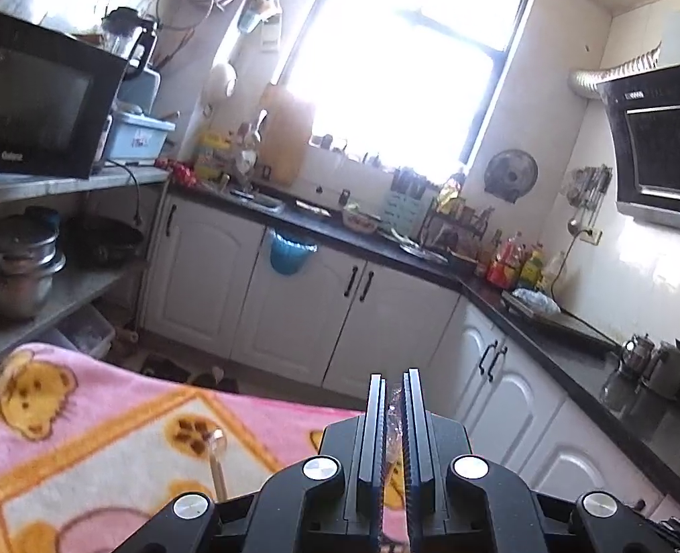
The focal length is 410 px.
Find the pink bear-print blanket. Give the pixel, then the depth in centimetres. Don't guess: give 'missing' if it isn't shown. (86, 488), 36cm
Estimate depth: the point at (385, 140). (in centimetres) 212cm
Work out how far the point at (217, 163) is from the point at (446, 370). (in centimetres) 137cm
